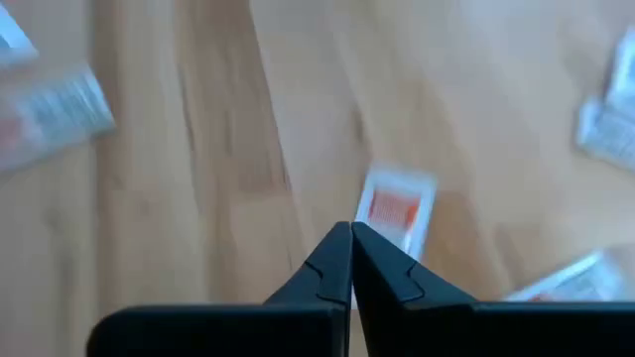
[request] how far till the fingertips are even with the white packet at [54, 114]
[reply] 0.060 metres
[request] Where does the white packet at [54, 114] sit laterally compared with the fingertips?
[reply] left 0.139 metres
